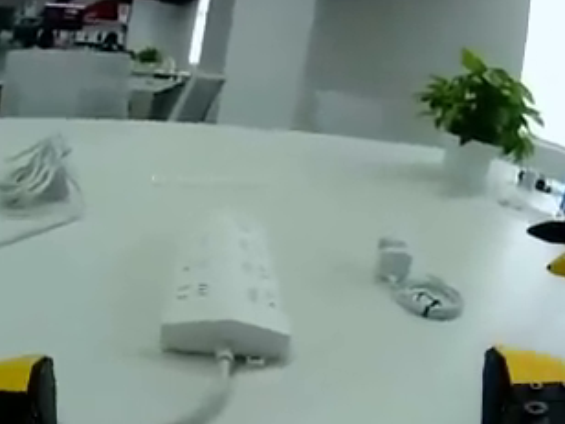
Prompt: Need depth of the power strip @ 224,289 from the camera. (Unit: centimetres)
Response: approx. 29.6 cm

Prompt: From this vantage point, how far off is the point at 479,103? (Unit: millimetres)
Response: approx. 902 mm

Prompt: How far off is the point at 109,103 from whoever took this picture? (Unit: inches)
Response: approx. 46.1 in

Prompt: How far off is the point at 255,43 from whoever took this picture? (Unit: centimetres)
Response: approx. 286.5 cm

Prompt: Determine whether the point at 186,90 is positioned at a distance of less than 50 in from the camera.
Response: no

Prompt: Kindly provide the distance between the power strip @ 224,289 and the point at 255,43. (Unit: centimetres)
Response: approx. 292.4 cm

